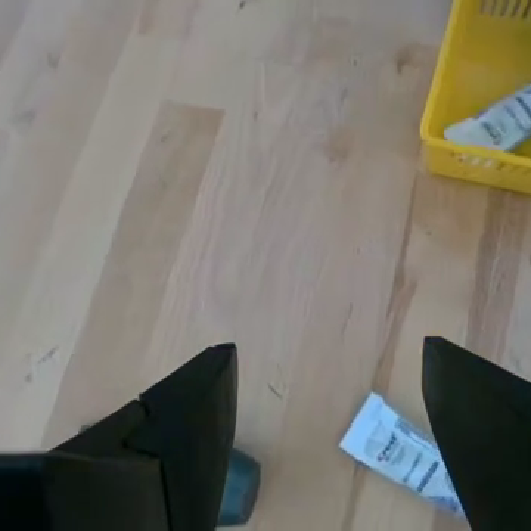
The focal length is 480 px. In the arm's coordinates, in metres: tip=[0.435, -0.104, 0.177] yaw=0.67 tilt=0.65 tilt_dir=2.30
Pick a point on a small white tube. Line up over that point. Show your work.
Small white tube: at (400, 453)
Going straight down, the gripper lands at: (315, 394)
Error right in the picture ~ 0.045 m
Error up in the picture ~ -0.032 m
Picture right, in the arm's axes = (cos(yaw), sin(yaw)) = (cos(0.67), sin(0.67)) = (0.784, 0.621)
Picture up, in the arm's axes = (-sin(yaw), cos(yaw)) = (-0.621, 0.784)
Move = error right * picture right + error up * picture up = 0.045 * (0.784, 0.621) + (-0.032) * (-0.621, 0.784) = (0.055, 0.003) m
New position = tip + move = (0.435, -0.104) + (0.055, 0.003) = (0.490, -0.101) m
Distance to move = sqrt(0.055**2 + 0.003**2) = 0.055 m
Lined up already (within 0.02 m)? 0.055 >= 0.02, so no
